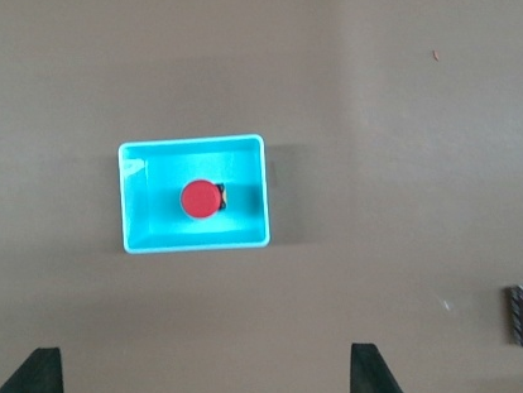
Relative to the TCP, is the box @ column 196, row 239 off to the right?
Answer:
no
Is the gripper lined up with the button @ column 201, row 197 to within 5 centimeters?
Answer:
yes
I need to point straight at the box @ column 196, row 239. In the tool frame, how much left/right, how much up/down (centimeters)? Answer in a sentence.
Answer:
To center the box @ column 196, row 239 on the tool axis, the gripper moves 3.6 centimeters to the left and 3.9 centimeters down.
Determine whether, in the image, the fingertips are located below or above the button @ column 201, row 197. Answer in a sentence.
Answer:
In the image, the fingertips are below the button @ column 201, row 197.
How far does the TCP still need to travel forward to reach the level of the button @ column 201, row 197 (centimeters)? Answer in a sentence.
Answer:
Looking down the gripper's axis, the fingertips are behind the button @ column 201, row 197 by 30.7 centimeters.
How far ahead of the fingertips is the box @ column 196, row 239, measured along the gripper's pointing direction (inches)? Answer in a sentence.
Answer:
Moving straight along its axis, the tool tip reaches the level of the box @ column 196, row 239 after 13.6 inches.
